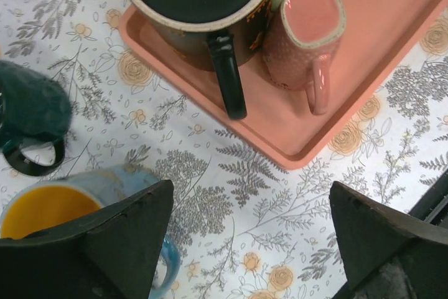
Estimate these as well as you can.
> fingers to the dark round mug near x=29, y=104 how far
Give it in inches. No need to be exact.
~9 in
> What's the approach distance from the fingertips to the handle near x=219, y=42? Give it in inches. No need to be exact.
~3 in
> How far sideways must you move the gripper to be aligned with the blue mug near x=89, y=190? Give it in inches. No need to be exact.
Left by 4 in
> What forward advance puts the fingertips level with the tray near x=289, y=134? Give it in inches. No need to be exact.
~4 in
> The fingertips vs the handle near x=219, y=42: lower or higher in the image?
Lower
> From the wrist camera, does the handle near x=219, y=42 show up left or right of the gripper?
Left
